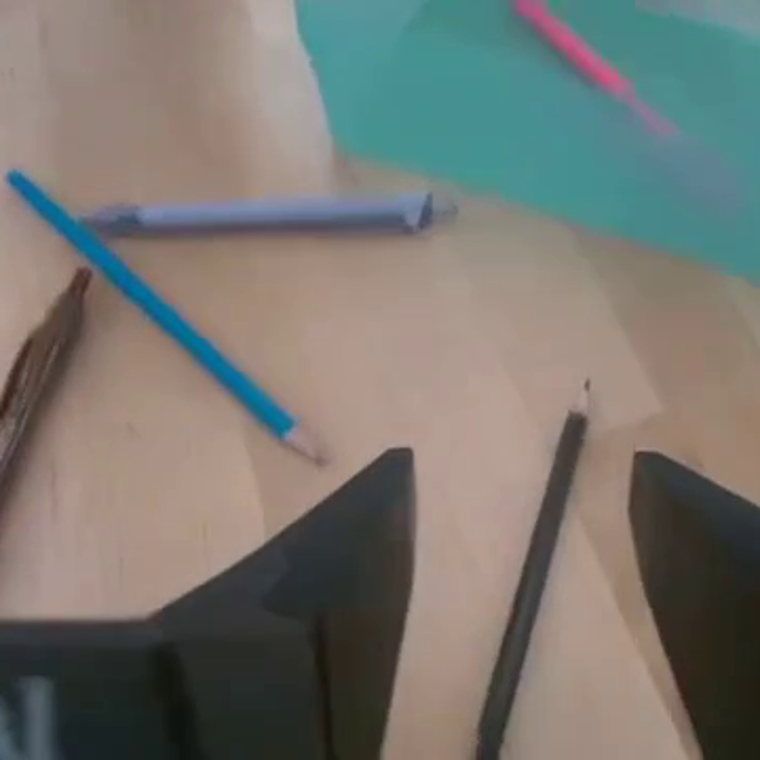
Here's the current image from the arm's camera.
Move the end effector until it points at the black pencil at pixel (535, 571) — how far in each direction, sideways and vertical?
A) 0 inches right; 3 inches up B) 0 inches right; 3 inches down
B

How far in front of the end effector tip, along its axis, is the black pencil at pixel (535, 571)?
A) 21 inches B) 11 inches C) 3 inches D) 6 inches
C

